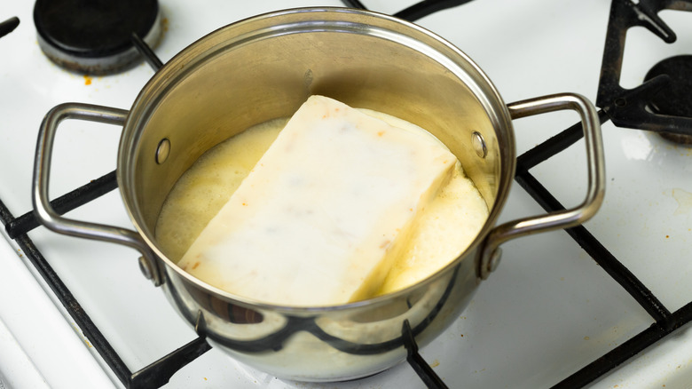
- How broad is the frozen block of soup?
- approx. 9.4 cm
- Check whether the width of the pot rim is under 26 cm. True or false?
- true
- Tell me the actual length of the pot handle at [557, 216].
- approx. 9.6 cm
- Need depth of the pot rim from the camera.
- approx. 61.6 cm
